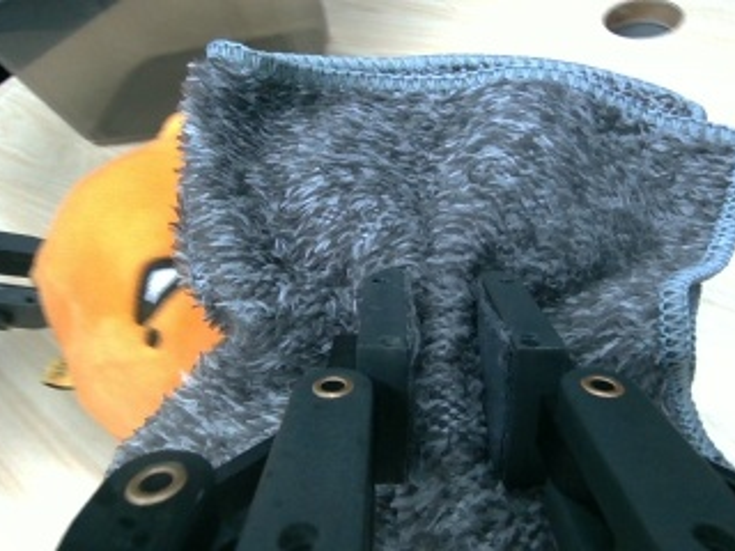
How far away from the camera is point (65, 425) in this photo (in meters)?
0.262

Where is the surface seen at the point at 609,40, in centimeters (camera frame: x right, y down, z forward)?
(16.5, -16.0, 32.7)

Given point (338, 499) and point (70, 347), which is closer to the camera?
point (338, 499)

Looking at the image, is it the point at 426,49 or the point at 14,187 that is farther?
the point at 14,187

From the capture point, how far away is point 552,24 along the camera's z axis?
354 millimetres

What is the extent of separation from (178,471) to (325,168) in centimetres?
7.1

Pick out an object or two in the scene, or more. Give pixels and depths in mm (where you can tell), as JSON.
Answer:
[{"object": "grey towel", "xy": [462, 196]}, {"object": "grey container", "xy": [173, 70], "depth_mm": 351}]

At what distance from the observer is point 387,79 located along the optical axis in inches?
5.01

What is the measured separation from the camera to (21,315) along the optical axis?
21.2 centimetres

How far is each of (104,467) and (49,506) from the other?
2.8 centimetres

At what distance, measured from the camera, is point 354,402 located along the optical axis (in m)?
0.067

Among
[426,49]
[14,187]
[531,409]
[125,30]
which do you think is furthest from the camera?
[14,187]

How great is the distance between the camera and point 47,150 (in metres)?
0.429

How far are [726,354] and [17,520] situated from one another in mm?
321

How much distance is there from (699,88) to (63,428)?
398mm

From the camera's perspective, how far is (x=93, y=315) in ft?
0.547

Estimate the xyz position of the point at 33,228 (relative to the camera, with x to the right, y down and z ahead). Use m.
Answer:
(-0.239, -0.034, 0.371)

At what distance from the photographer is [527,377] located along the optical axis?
73 millimetres
